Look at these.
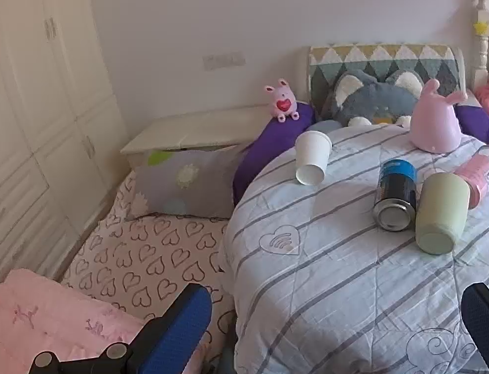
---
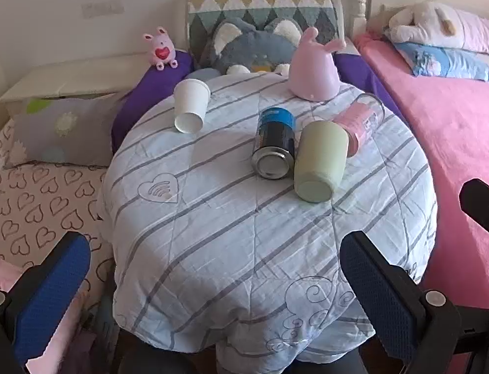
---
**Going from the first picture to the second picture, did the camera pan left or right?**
right

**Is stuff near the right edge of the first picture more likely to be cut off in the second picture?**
no

